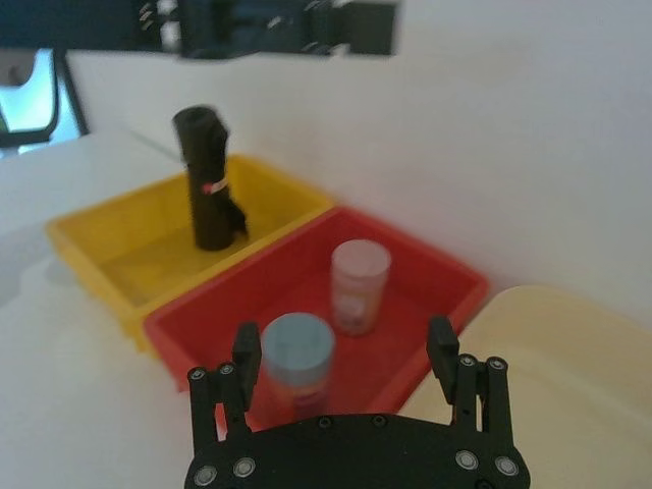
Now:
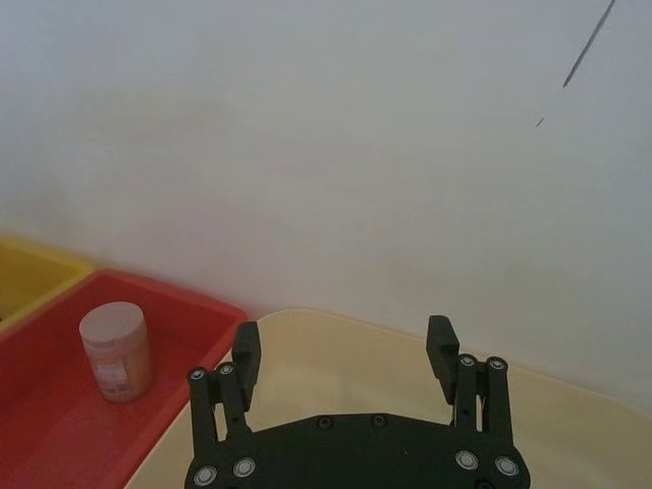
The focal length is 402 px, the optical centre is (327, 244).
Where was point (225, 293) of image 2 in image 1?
[458, 254]
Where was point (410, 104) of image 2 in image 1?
out of view
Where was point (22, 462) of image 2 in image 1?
hidden
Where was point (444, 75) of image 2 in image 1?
out of view
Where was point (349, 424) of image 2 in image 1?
on the gripper
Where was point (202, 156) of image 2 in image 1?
[484, 102]
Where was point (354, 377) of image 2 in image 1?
[597, 380]
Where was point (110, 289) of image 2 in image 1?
[345, 227]
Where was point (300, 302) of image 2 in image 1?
[549, 281]
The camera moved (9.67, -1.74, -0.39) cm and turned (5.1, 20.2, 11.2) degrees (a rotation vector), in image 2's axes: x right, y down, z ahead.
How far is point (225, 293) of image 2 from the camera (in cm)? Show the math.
In image 1: (458, 254)
Lens distortion: small
Without the rotation = (458, 254) rotated by (-5.1, -20.2, -11.2) degrees = (316, 278)
Disparity in x = 316 - 225 = 91 px
Pixels from centre = 316 - 327 = -11 px
Depth = (focal length × move right - pixels from centre × move ahead) / disparity = (402 × 9.67 - (-11) × (-0.39)) / 91 = (3887.34 - 4.29) / 91 = 3883.05 / 91 = 42.7 cm
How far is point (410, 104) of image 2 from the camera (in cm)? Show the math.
In image 1: out of view, so can't triangulate
Estimated depth ≈ 28.0 cm
